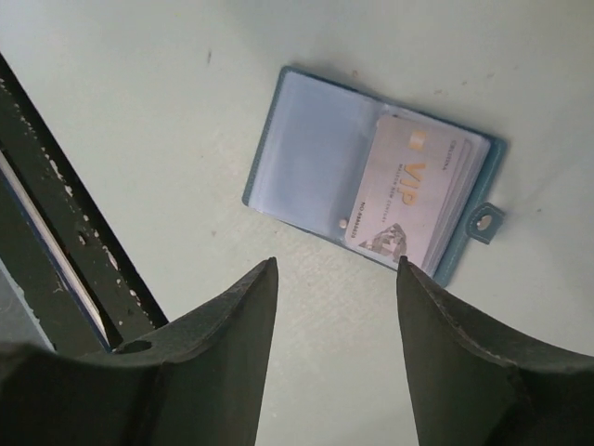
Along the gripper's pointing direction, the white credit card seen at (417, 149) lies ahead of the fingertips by 0.109 meters.
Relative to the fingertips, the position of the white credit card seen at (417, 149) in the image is higher.
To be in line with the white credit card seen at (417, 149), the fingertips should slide 0.049 meters to the right.
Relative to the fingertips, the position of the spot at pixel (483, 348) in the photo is lower.
